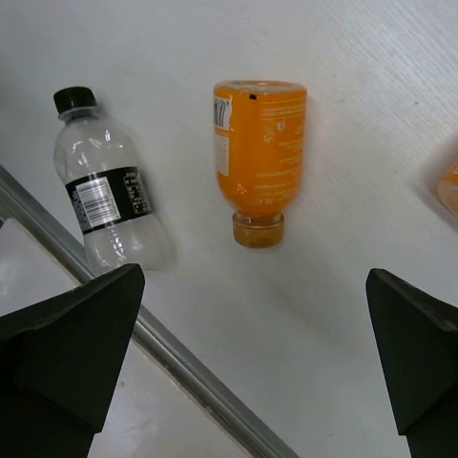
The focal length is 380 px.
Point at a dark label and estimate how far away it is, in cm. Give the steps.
Pixel: (110, 197)
Edges: (73, 208), (144, 186)
Apparent span = √((144 - 73)² + (208 - 186)²) = 74 px
Physical span ≈ 5.7 cm
Distance from the camera = focal length × physical span / apparent span = 380 × 5.7 / 74 = 29.3 cm
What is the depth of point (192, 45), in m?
0.305
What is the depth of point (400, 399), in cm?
11.2
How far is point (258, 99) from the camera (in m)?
0.228
